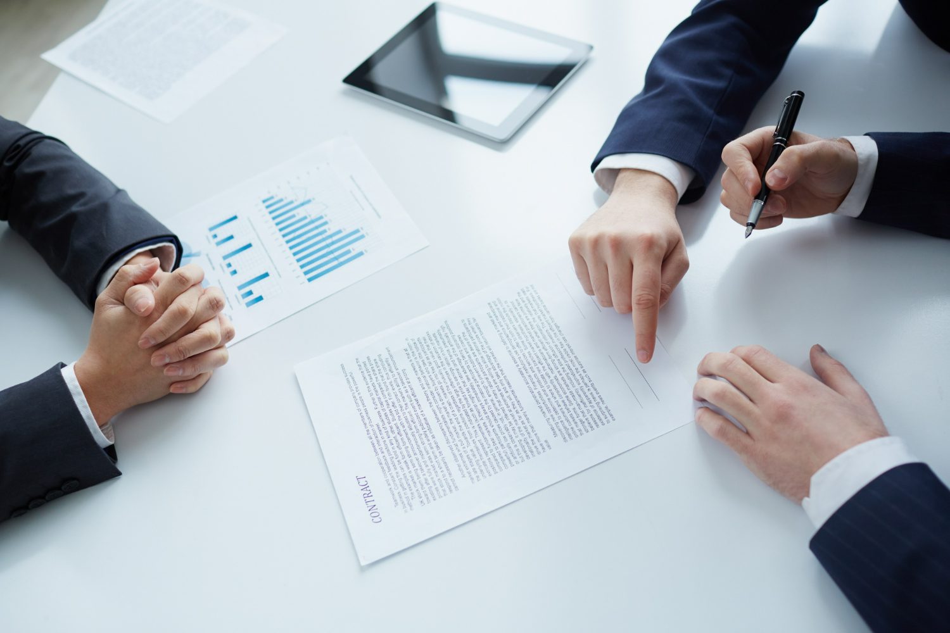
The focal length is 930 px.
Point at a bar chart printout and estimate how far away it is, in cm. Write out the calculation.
Pixel: (297, 235)
Opposite edges: (183, 261), (396, 200)
Apparent size = √((396 - 183)² + (261 - 200)²) = 222 px
Actual size ≈ 20.6 cm
Distance from the camera = focal length × actual size / apparent size = 930 × 20.6 / 222 = 86.3 cm
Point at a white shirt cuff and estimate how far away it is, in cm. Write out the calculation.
Pixel: (852, 475)
Opposite edges: (805, 509), (902, 440)
Apparent size = √((902 - 805)² + (509 - 440)²) = 119 px
Actual size ≈ 8.0 cm
Distance from the camera = focal length × actual size / apparent size = 930 × 8.0 / 119 = 62.5 cm
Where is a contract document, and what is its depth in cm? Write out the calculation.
Pixel: (484, 406)
Opposite edges: (327, 457), (663, 349)
Apparent size = √((663 - 327)² + (457 - 349)²) = 353 px
Actual size ≈ 27.2 cm
Distance from the camera = focal length × actual size / apparent size = 930 × 27.2 / 353 = 71.7 cm
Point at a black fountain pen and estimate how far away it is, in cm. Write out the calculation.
Pixel: (776, 153)
Opposite edges: (746, 237), (797, 90)
Apparent size = √((797 - 746)² + (237 - 90)²) = 156 px
Actual size ≈ 12.6 cm
Distance from the camera = focal length × actual size / apparent size = 930 × 12.6 / 156 = 75.1 cm
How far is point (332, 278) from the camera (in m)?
0.823
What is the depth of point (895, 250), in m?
0.749
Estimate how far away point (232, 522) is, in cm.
69.1
